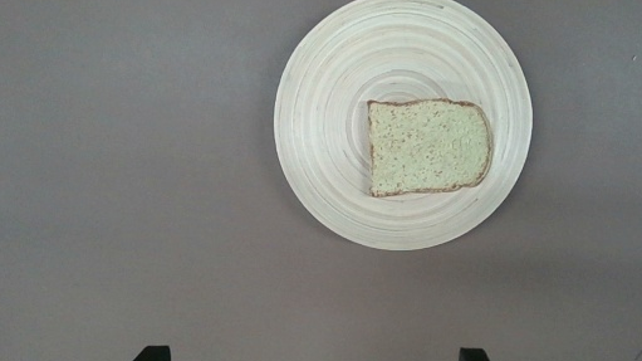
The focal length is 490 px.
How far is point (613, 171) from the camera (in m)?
0.600
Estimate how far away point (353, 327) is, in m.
0.657
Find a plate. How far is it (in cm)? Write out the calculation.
Position in the image: (396, 45)
Endpoints: (274, 120), (532, 120)
Size in pixels = 532 - 274 = 258 px
Real size ~ 30.4 cm
Distance from the camera = focal length * real size / size in pixels = 490 * 30.4 / 258 = 57.7 cm
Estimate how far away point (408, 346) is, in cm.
65.5
